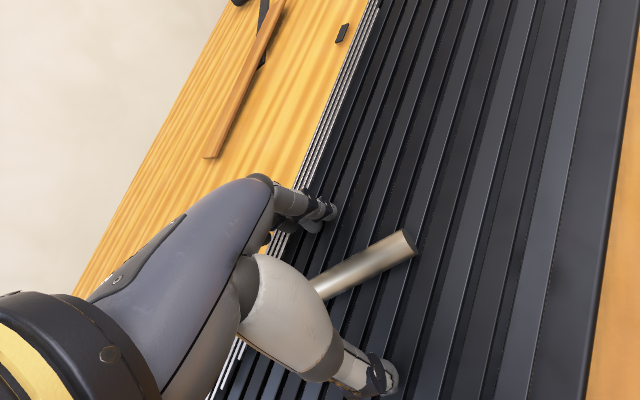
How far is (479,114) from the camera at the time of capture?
7.46 inches

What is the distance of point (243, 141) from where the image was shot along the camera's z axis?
0.427m

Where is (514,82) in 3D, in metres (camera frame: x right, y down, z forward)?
(0.122, -0.074, 0.183)

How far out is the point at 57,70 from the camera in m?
1.338

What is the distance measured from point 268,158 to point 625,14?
315 mm

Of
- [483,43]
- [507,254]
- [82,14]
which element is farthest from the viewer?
[82,14]

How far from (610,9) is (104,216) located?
1.877 metres

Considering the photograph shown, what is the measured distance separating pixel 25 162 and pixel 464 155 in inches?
70.44

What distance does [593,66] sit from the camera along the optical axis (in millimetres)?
162

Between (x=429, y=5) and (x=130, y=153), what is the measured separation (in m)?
1.727

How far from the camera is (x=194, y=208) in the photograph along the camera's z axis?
11.3 centimetres

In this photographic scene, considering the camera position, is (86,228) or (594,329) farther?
(86,228)

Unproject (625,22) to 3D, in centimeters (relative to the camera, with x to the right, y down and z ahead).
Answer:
(16.9, -9.8, 16.1)

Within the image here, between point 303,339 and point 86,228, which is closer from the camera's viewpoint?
point 303,339

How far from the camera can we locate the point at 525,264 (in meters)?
0.142

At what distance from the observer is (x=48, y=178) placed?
1350mm

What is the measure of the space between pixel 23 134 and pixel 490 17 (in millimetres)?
1788

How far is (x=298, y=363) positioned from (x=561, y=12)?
0.250m

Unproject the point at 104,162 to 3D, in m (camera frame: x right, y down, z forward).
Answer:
(-1.107, -0.193, 1.495)

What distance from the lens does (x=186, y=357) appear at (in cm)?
6.8

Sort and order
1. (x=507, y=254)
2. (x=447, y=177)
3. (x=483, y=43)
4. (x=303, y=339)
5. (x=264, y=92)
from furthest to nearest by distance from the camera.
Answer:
(x=264, y=92) > (x=483, y=43) > (x=447, y=177) > (x=507, y=254) > (x=303, y=339)

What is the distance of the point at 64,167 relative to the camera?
1.386m

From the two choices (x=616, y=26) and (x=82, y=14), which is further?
(x=82, y=14)
